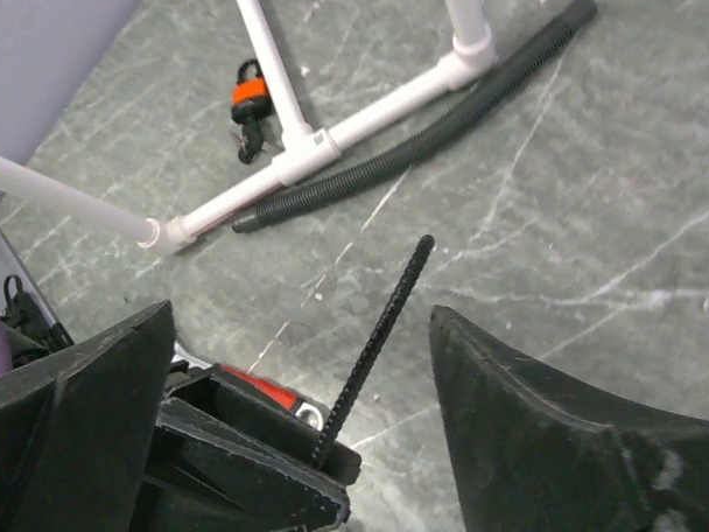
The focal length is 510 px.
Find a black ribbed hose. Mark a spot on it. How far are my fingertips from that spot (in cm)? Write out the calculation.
Where the fingertips would meet: pixel (299, 313), depth ≈ 14.9 cm
Black ribbed hose: pixel (384, 167), depth ≈ 48.8 cm
Ahead = object depth - fingertip depth = 48.8 - 14.9 = 33.9 cm
Right of the fingertips ≈ 6.8 cm
Down from the fingertips ≈ -9.8 cm
Total distance = √(ahead² + right² + down²) = √(33.9² + 6.8² + (-9.8)²) = 35.9 cm
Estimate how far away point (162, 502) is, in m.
0.19
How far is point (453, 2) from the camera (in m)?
0.40
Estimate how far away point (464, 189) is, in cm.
46.6
